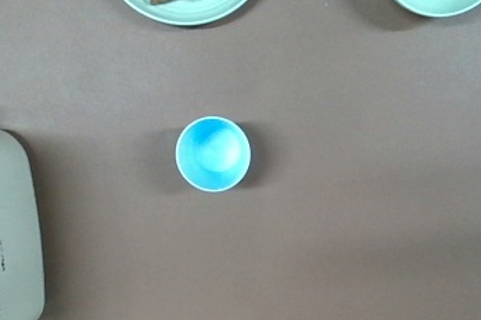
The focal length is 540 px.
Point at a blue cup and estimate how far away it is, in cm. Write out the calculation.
Position in the image: (214, 153)
Edge pixels: (213, 117), (213, 191)
Apparent size = 191 - 117 = 74 px
Actual size ≈ 8.0 cm
Depth = focal length · actual size / apparent size = 540 · 8.0 / 74 = 58.4 cm
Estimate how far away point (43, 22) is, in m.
0.608
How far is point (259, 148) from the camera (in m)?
0.632
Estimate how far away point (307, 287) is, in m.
0.664
